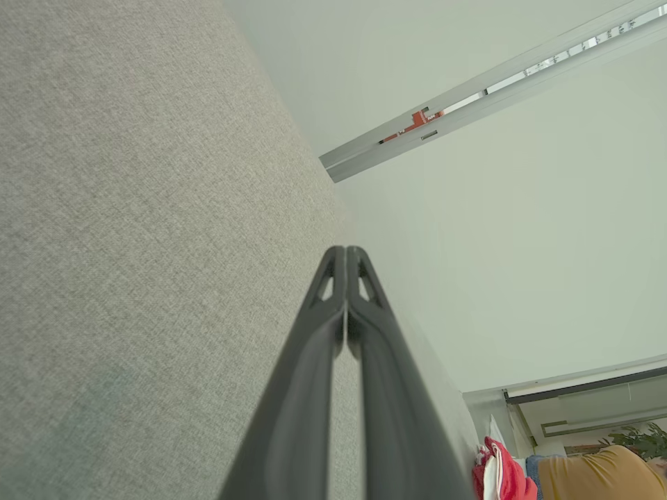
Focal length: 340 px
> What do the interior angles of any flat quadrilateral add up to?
They add up to 360 degrees.
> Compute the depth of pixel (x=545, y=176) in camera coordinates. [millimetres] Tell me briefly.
The camera is 736 mm from pixel (x=545, y=176).
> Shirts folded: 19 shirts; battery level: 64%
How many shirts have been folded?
19 shirts
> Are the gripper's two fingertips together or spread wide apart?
Together
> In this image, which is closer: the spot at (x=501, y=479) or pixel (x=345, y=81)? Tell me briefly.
Pretty sure it's the spot at (x=501, y=479).
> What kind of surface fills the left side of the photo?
Grey woven fabric
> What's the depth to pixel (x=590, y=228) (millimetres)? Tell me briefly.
795 mm.
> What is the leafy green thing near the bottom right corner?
Plant
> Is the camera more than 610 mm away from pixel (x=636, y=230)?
Yep.
